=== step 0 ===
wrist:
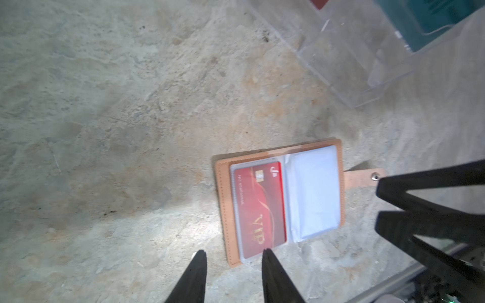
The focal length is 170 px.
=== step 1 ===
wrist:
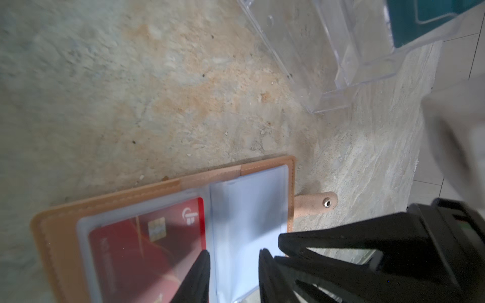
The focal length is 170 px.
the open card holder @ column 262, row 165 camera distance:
5in
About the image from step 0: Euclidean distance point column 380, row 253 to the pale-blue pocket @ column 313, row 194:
7in
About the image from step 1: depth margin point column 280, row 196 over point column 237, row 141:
1in
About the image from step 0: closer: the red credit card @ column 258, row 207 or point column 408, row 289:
the red credit card @ column 258, row 207
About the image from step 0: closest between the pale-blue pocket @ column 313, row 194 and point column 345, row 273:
the pale-blue pocket @ column 313, row 194
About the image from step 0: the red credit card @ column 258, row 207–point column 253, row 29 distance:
7in
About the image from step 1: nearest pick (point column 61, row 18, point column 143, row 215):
point column 61, row 18
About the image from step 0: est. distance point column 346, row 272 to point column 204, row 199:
9in
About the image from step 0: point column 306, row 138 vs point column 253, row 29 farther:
point column 306, row 138
